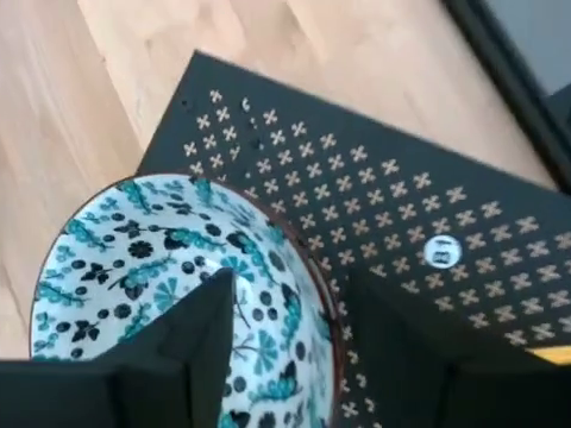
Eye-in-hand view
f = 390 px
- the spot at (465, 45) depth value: 13.5 inches.
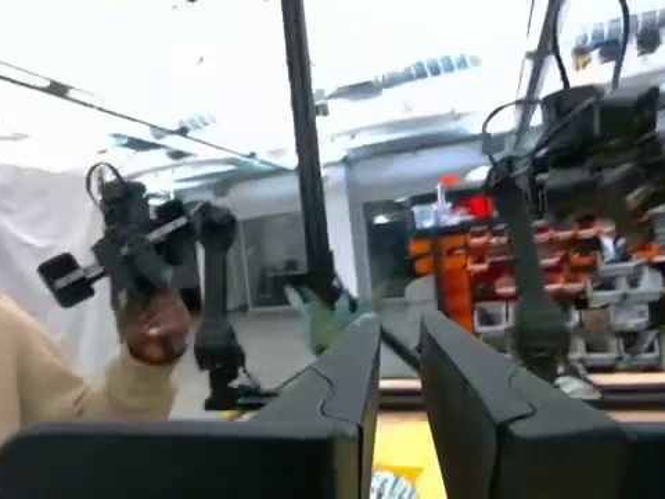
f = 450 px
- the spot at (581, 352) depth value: 88.3 inches.
